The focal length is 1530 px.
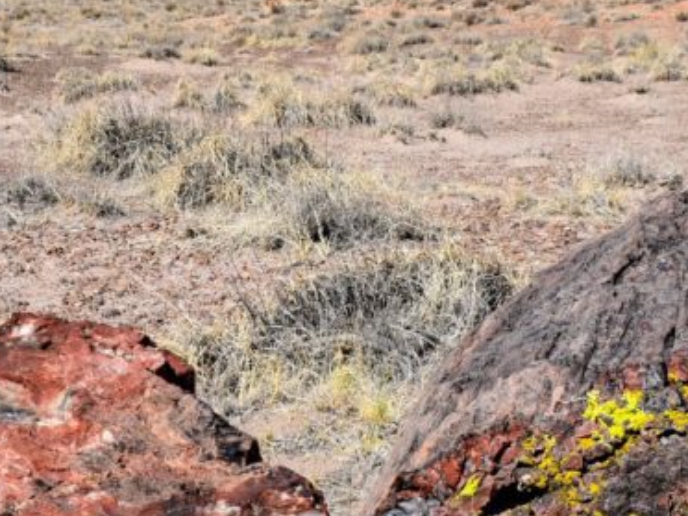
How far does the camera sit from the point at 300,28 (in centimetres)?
2601

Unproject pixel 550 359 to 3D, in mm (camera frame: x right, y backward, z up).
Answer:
(621, -4674, -309)

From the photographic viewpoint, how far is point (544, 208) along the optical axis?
10846mm

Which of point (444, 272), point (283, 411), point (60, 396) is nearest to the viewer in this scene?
point (60, 396)

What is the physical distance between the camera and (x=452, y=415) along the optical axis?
188 inches

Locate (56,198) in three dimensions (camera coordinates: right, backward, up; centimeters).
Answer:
(-215, -1139, 44)

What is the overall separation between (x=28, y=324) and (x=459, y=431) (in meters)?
1.33

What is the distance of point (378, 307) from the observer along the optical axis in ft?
25.3

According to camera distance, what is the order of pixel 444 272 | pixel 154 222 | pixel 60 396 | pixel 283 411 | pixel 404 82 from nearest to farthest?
pixel 60 396
pixel 283 411
pixel 444 272
pixel 154 222
pixel 404 82

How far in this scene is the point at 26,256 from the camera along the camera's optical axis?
983 centimetres

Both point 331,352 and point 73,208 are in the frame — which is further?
point 73,208

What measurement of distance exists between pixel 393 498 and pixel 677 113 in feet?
38.3

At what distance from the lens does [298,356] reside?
7.32 meters

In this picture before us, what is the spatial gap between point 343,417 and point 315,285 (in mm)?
1424

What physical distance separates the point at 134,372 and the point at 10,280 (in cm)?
516

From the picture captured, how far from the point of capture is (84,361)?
4361mm

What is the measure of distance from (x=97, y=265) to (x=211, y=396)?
2886 millimetres

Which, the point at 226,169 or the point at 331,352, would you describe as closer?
the point at 331,352

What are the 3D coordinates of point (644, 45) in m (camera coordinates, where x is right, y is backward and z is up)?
(4.02, -21.09, 2.85)

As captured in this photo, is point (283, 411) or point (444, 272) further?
point (444, 272)

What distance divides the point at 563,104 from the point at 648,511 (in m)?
12.5

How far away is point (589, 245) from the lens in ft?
18.3

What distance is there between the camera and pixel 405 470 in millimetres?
4680
